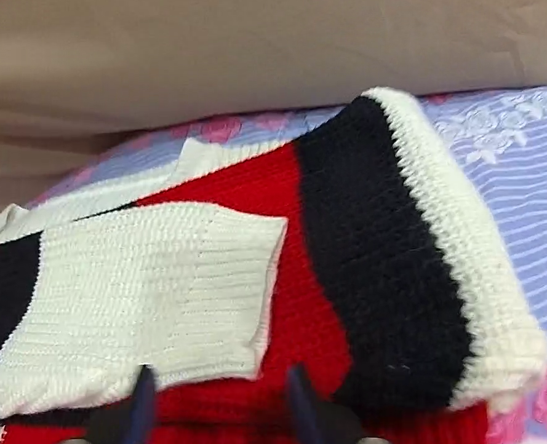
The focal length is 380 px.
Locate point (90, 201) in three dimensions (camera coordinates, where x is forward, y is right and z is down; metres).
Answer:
(0.290, -0.150, -0.021)

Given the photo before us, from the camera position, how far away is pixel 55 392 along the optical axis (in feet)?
0.484

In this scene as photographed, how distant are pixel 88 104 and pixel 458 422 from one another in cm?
33.2

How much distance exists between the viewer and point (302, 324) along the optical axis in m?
0.157

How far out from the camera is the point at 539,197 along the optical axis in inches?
7.87

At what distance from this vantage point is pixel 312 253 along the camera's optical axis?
0.583 ft

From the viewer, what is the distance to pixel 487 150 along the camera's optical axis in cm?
24.0

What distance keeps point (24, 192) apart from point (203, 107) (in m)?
0.259

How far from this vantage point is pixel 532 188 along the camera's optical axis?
206mm

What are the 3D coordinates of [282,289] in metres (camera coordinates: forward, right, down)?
(0.171, 0.004, 0.030)

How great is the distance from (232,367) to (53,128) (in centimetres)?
28.6

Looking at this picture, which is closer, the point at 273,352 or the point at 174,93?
the point at 273,352

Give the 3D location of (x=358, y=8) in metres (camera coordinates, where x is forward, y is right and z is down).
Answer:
(0.234, 0.064, -0.151)

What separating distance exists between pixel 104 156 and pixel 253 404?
0.297 meters

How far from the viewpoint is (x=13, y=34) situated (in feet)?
0.734

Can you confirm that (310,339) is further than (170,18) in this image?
No

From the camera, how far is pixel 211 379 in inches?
5.71

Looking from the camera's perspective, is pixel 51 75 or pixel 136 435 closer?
pixel 136 435

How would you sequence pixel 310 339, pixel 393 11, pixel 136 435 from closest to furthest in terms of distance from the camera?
pixel 136 435
pixel 310 339
pixel 393 11

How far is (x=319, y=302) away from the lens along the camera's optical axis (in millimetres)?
161

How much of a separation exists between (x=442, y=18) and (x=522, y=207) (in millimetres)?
143

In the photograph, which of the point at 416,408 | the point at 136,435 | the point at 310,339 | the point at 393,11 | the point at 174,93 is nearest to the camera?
the point at 136,435

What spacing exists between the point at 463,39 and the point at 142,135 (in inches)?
11.41
